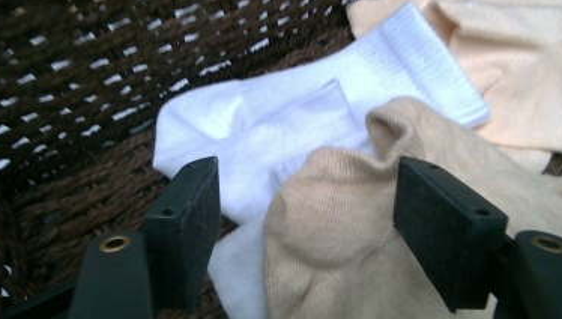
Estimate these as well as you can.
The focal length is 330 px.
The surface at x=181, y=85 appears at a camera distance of 6.9 inches.
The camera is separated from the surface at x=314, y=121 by 5.4 inches.
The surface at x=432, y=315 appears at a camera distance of 3.9 inches.
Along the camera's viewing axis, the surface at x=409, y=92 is 6.2 inches out.
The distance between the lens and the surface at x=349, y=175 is 4.3 inches.
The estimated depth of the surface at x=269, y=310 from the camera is 4.0 inches.
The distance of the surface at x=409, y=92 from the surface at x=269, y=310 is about 4.6 inches.
